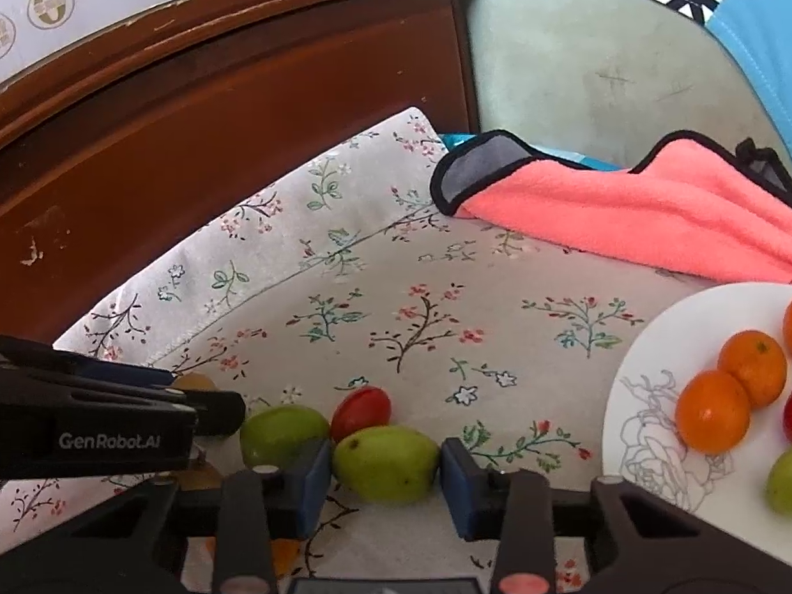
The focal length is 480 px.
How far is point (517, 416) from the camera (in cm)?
18.1
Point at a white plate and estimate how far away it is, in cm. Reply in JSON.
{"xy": [639, 439], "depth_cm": 14.8}
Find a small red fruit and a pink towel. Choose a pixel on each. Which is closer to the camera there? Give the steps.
Small red fruit: pixel (366, 407), depth ≈ 18.1 cm
Pink towel: pixel (685, 214), depth ≈ 21.7 cm
Compare the depths: 18.1 < 21.7
Closer: small red fruit
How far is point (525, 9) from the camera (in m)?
0.311
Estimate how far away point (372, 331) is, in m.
0.232
